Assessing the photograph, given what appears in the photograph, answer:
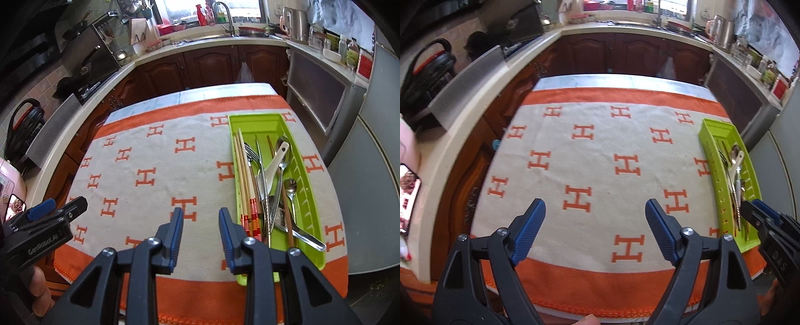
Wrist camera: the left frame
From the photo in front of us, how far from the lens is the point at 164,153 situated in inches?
13.26

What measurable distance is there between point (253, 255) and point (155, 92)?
4.005 feet

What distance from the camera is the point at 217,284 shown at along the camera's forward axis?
0.574 ft

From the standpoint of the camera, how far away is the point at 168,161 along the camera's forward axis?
0.321 m

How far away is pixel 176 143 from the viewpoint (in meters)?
0.346

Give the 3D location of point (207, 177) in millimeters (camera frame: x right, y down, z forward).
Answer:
(14, 9, 279)

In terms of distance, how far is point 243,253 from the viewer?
0.074m

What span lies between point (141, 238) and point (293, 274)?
0.245m

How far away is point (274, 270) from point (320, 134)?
0.849 m

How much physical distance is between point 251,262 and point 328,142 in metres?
0.789

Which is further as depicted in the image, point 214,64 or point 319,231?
point 214,64

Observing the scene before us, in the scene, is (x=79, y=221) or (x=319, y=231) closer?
(x=319, y=231)

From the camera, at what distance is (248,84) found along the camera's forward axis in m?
0.466

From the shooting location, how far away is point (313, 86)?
556mm

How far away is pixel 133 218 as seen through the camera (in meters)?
0.261

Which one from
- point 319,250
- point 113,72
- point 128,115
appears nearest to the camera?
point 319,250

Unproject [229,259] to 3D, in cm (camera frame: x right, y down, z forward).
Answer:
(1.6, 4.8, 7.5)

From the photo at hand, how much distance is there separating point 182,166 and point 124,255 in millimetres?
246

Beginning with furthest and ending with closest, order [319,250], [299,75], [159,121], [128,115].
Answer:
1. [299,75]
2. [128,115]
3. [159,121]
4. [319,250]

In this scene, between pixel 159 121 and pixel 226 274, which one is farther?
pixel 159 121

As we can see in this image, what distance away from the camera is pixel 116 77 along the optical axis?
633 mm

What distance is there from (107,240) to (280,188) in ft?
1.091

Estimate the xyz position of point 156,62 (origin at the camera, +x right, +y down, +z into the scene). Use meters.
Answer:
(-0.304, -0.757, 0.819)
